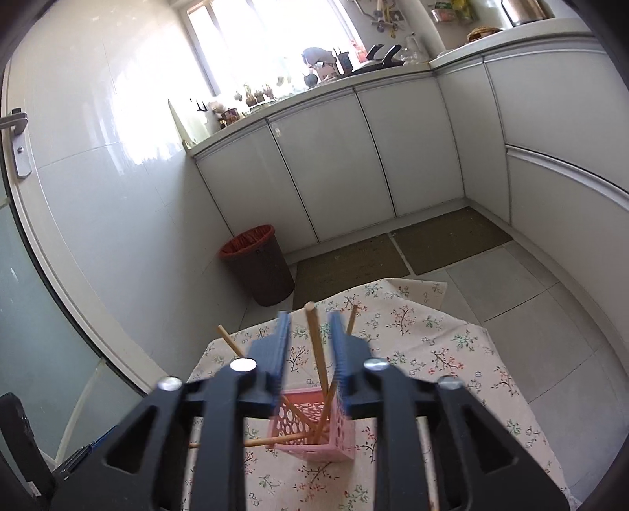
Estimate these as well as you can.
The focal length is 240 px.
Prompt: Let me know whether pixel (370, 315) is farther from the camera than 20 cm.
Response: Yes.

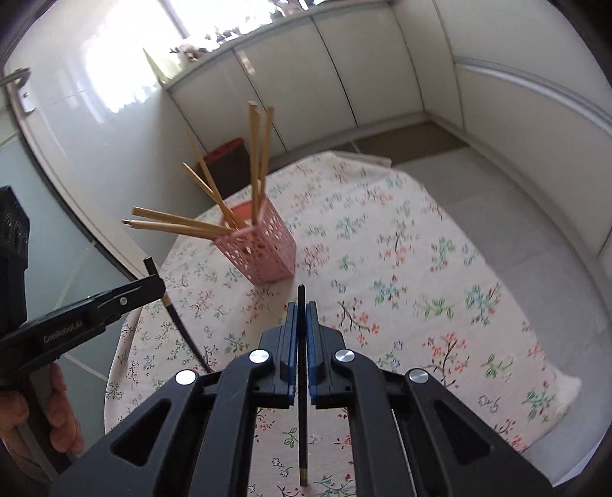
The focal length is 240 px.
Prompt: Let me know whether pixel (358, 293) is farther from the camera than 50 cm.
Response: No.

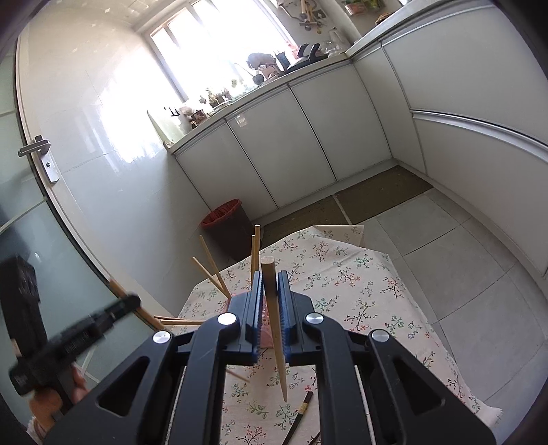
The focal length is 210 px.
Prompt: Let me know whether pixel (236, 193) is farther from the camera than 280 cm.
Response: No.

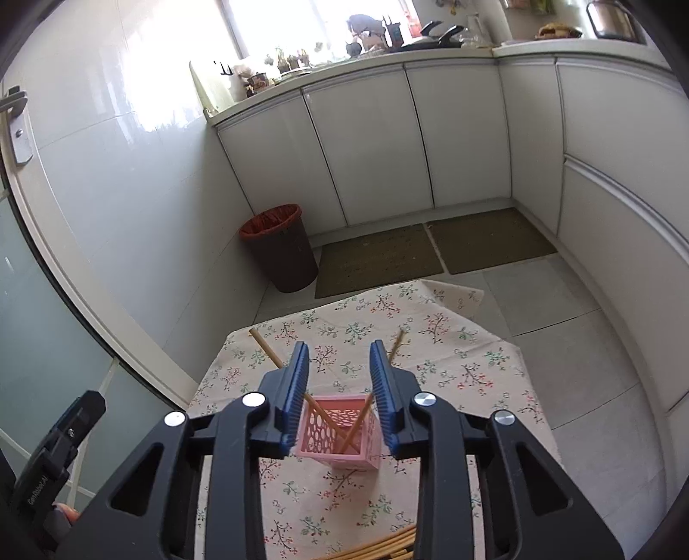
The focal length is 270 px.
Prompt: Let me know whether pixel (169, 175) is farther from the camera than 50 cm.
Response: Yes.

